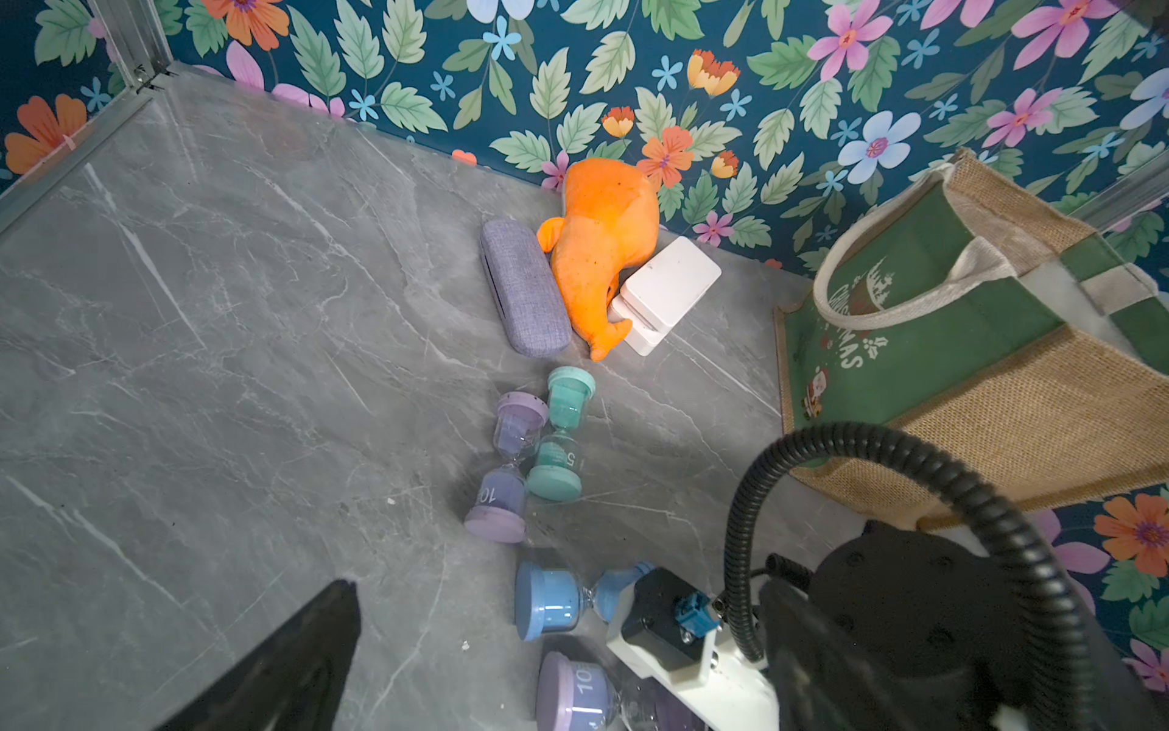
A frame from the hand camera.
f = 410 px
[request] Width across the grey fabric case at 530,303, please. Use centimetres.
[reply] 6.0 cm
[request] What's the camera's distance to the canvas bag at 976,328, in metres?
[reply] 0.304 m
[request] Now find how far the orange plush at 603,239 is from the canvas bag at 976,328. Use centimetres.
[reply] 30.7 cm
